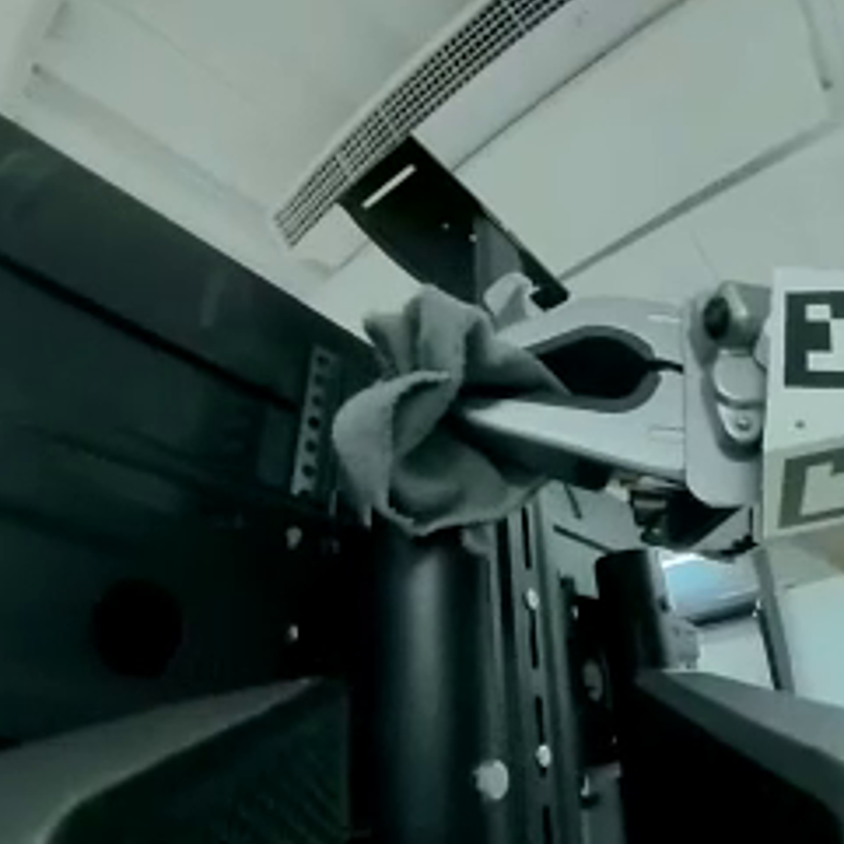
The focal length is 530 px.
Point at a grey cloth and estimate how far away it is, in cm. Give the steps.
Location: (411, 464)
Endpoints: (412, 529), (482, 312)
Apparent size = √((482 - 412)² + (529 - 312)²) = 228 px
Physical size ≈ 8.8 cm
Depth = focal length · physical size / apparent size = 530 · 8.8 / 228 = 20.5 cm
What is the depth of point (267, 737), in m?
0.07
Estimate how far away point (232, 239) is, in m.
1.71
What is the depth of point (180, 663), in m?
0.15
